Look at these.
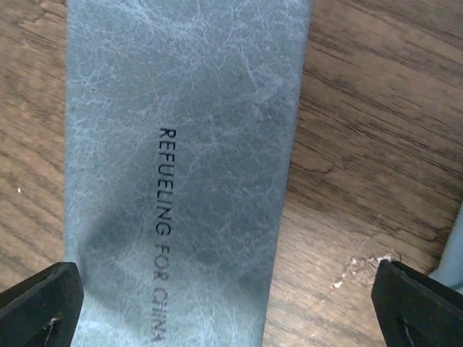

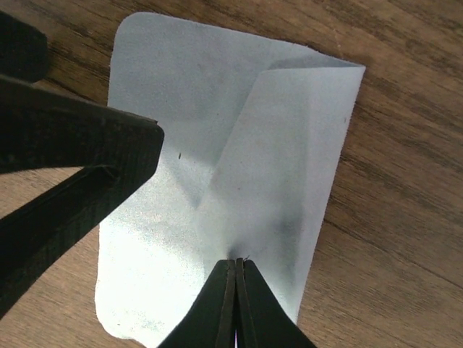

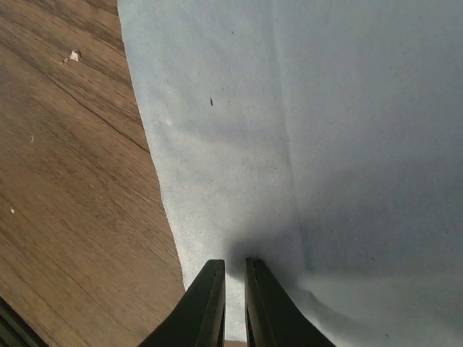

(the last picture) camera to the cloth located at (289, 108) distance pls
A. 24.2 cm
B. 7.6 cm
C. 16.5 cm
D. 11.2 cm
B. 7.6 cm
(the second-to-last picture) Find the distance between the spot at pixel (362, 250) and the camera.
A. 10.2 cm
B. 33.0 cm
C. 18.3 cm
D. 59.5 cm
A. 10.2 cm
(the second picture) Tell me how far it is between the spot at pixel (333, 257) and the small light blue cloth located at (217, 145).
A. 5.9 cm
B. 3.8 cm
A. 5.9 cm
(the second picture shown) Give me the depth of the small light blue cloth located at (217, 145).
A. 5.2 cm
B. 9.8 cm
B. 9.8 cm
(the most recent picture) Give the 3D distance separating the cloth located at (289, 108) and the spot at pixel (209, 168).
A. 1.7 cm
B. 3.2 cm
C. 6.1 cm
B. 3.2 cm
